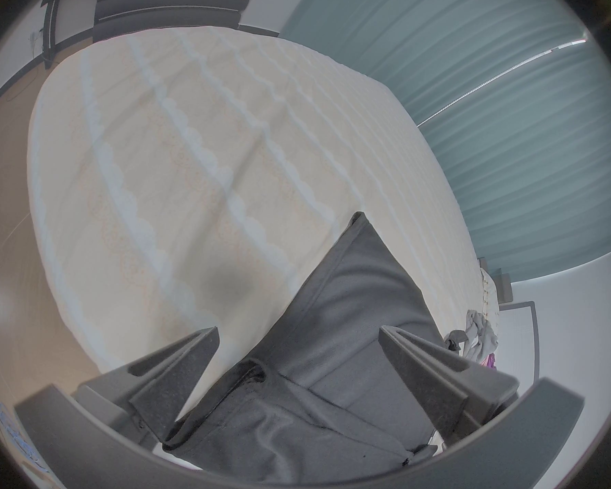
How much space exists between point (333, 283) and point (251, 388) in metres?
0.120

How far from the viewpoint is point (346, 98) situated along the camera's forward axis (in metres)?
0.359

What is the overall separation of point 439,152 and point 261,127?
1.509m

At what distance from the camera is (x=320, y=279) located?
0.172m

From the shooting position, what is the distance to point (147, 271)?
0.095m

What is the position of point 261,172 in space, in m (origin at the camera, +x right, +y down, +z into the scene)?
(-0.044, -0.072, 0.167)

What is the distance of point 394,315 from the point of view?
225mm

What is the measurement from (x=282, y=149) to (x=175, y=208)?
133 millimetres

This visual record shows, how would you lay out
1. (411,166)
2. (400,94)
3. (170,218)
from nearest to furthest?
(170,218)
(411,166)
(400,94)

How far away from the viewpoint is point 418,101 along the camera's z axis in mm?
954

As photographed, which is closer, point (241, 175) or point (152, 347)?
point (152, 347)

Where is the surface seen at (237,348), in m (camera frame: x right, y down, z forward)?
(-0.052, 0.080, 0.119)

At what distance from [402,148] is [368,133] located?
214mm

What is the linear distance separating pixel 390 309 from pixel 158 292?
0.836 ft

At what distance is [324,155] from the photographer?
23.1cm

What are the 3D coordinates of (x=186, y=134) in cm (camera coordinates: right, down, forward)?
(-11.1, -10.4, 13.0)

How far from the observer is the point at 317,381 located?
0.466 ft

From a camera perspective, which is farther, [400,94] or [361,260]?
[400,94]

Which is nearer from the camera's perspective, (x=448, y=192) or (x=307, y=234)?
(x=307, y=234)

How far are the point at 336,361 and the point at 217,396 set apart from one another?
11.3 centimetres

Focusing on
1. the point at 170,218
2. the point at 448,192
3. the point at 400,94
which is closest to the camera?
the point at 170,218

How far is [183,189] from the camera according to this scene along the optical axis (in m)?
0.121

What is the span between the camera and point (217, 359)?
10.8cm
